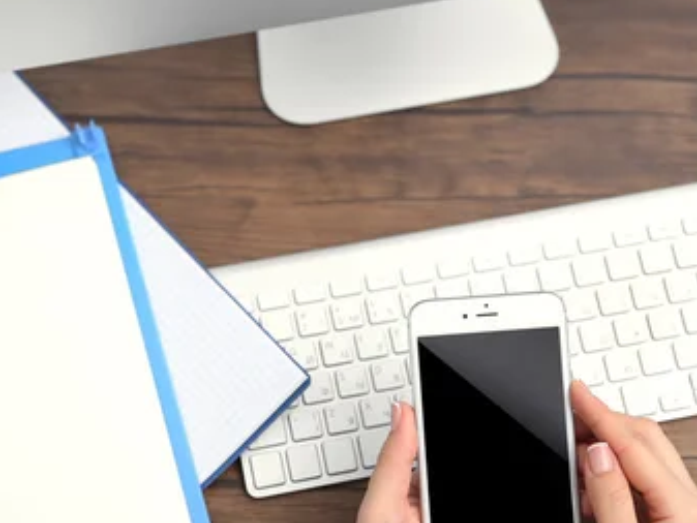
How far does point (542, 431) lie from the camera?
0.69 meters

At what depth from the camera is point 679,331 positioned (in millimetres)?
750

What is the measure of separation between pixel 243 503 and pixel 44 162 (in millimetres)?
238

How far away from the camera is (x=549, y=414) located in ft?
2.26

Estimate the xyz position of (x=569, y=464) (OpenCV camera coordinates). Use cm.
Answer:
(12, 11, 68)

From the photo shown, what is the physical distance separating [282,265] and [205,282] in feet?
0.16

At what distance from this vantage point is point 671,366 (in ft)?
2.44

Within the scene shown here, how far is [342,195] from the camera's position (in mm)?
811

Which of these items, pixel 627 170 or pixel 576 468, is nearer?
pixel 576 468

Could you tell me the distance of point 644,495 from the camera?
0.68 metres

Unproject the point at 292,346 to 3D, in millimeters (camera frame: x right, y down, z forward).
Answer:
(-34, 52, 758)

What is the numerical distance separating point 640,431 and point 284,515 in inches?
8.5

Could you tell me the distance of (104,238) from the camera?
0.74 meters

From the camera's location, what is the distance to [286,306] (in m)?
0.77

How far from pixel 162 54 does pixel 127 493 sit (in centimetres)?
32

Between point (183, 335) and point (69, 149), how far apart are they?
0.13 m

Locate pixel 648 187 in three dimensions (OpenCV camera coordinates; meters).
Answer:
(0.20, -0.05, 0.81)

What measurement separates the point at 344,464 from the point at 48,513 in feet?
0.56

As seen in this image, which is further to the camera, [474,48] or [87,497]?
[474,48]

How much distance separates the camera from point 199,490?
2.28 ft

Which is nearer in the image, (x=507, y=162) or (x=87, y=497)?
(x=87, y=497)
